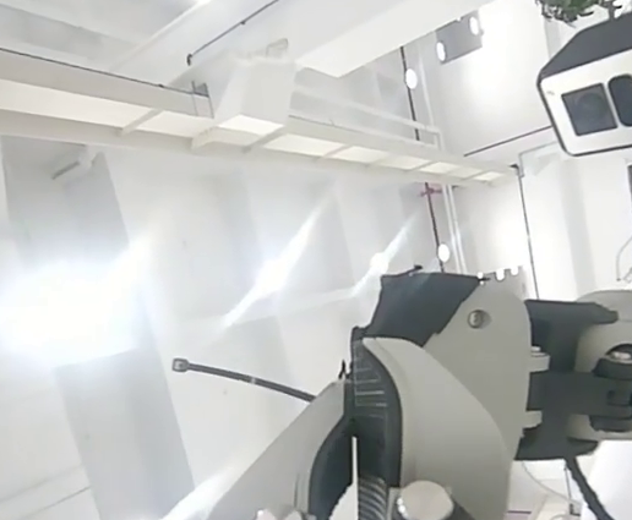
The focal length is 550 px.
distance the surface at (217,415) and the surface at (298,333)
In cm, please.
approx 133.5 centimeters
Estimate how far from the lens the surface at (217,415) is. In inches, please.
It's 194.1 inches away.
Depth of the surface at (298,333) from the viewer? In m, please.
I'd say 5.857 meters.
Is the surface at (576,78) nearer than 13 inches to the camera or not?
Yes
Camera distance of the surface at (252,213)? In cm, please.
Estimated at 589.1 centimeters.
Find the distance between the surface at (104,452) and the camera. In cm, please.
About 445.7 centimeters.
